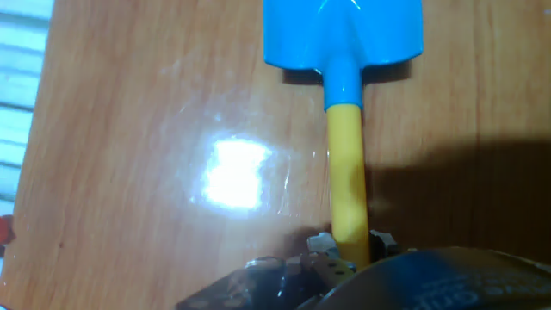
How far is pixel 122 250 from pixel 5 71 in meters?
0.151

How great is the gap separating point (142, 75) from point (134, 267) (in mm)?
129

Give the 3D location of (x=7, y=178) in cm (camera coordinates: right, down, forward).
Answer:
(-19.2, 1.5, 27.4)

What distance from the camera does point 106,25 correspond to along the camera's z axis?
0.876ft

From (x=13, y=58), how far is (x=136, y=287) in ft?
0.596

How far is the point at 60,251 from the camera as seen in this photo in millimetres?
262

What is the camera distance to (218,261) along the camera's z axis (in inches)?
10.17

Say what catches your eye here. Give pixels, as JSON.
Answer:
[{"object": "shaft", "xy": [347, 164]}, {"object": "blade", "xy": [343, 30]}]

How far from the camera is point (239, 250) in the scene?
25.8cm

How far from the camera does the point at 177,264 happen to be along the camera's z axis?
10.19 inches

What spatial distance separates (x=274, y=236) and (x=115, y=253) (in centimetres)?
10.6

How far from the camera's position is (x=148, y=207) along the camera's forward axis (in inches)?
10.30

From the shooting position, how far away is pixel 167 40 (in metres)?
0.265

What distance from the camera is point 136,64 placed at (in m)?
0.265

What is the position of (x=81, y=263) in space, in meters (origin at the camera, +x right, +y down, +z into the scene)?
(-0.133, 0.070, 0.261)
